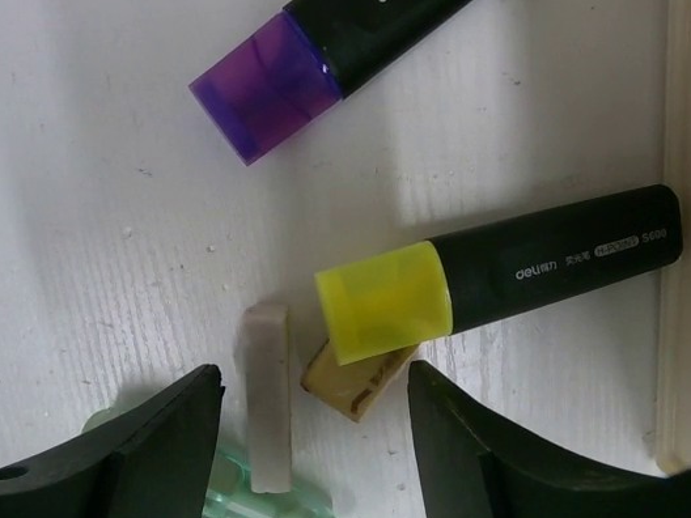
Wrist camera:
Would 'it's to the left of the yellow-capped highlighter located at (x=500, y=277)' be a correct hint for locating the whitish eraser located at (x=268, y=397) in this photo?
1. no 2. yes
2.
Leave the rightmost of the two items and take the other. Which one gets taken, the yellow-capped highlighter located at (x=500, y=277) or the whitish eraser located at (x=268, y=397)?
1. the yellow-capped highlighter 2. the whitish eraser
2.
